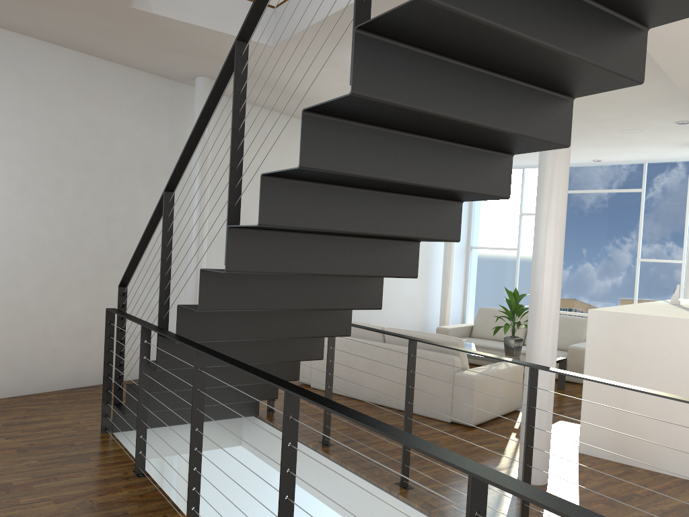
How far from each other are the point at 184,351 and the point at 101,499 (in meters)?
0.72

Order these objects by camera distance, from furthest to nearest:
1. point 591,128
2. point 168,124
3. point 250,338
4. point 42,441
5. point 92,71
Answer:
point 591,128, point 168,124, point 92,71, point 42,441, point 250,338

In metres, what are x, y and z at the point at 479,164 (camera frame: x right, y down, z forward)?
(0.49, -0.39, 2.14)

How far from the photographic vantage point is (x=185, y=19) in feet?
11.6

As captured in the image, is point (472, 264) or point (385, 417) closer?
point (385, 417)

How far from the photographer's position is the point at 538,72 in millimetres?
1781

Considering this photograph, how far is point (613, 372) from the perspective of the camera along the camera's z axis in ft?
11.1

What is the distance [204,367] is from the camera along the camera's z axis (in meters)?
2.23

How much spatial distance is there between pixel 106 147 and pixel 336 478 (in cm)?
293

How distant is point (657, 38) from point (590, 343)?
1.65 metres

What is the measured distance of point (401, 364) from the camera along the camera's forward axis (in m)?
4.21

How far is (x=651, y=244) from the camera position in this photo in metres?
7.31

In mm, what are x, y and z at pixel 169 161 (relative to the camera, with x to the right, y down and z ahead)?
(-1419, -914, 4830)

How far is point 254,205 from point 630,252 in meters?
4.82

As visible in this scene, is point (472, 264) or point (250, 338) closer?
point (250, 338)

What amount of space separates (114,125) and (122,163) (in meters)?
0.28

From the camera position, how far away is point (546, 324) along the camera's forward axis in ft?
9.57

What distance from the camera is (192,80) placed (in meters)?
4.78

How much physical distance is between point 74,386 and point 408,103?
12.1 feet

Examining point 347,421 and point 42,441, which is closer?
point 42,441

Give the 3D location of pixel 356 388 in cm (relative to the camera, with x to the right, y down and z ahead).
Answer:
(9, 85, 447)

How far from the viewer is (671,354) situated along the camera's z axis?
3.20m

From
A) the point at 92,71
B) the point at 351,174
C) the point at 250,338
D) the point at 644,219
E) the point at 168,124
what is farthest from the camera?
the point at 644,219
